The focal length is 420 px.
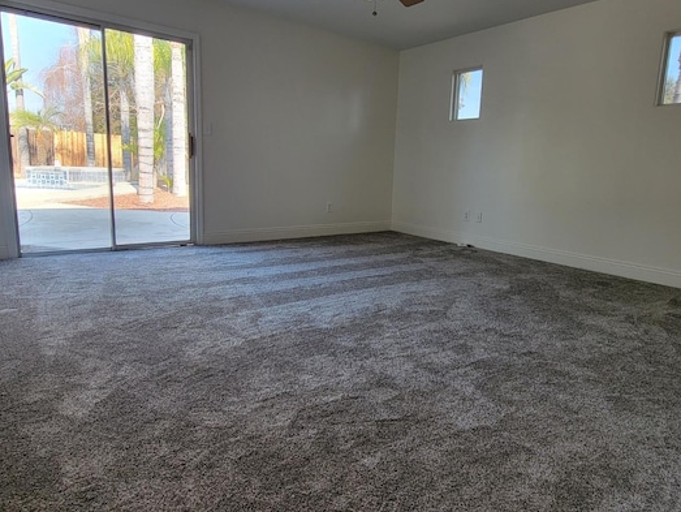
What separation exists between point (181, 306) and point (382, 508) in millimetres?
2140

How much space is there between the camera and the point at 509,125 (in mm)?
4949

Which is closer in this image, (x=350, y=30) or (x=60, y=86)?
(x=60, y=86)

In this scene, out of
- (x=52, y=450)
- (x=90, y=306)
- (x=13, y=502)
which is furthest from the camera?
(x=90, y=306)

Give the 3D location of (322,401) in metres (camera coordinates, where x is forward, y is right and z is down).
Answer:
(1.83, -0.08, 0.62)

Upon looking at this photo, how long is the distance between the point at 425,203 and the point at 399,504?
17.1 feet

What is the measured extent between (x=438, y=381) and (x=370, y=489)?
80cm

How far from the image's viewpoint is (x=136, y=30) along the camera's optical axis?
14.2ft

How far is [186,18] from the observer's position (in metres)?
4.54

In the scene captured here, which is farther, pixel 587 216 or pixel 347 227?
pixel 347 227

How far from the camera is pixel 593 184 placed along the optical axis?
14.1 ft

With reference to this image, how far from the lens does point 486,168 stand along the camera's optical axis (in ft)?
17.3

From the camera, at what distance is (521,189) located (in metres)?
4.93

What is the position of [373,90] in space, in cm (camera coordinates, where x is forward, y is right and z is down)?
(614, 49, -245)

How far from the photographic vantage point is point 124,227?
16.1 feet

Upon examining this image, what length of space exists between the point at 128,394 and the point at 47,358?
0.63 metres

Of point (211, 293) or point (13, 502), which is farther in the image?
point (211, 293)

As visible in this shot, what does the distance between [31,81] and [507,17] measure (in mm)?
4928

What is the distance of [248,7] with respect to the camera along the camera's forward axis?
4.82 metres

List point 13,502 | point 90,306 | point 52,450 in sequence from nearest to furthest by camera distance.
point 13,502, point 52,450, point 90,306

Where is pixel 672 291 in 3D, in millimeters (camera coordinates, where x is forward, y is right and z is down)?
(3687, 2975, 312)

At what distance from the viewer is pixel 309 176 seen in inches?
228

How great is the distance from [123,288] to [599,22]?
5046 millimetres
